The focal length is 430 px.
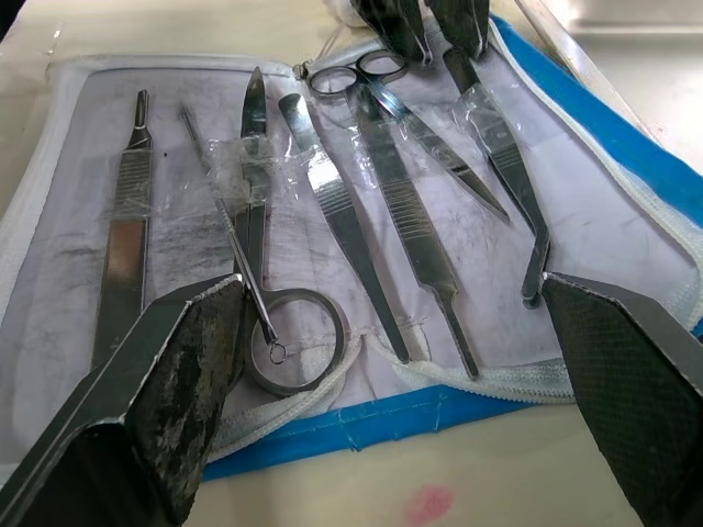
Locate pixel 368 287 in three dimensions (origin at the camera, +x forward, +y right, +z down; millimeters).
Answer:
(108, 5, 8)

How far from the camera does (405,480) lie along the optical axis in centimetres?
8.4

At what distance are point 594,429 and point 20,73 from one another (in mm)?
244

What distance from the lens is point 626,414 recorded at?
0.068m

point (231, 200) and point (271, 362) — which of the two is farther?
point (231, 200)

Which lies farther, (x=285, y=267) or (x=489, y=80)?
(x=489, y=80)

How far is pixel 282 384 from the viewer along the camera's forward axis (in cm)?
9.2

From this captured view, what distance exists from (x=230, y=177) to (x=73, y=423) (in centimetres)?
8.6

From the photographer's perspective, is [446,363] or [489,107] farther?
[489,107]

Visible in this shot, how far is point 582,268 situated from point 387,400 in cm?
5.9

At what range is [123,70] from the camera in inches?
6.83

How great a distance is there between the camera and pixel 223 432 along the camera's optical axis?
0.087m

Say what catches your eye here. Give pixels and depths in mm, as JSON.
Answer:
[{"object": "instruments", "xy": [353, 236], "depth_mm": 115}, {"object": "scissors", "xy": [355, 77], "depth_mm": 164}]

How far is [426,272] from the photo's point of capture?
0.356 ft

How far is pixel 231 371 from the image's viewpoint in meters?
0.085

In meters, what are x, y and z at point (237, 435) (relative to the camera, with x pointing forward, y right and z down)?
(0.086, -0.022, 0.037)

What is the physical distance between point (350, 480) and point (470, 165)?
0.303 ft

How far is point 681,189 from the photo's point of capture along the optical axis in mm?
107
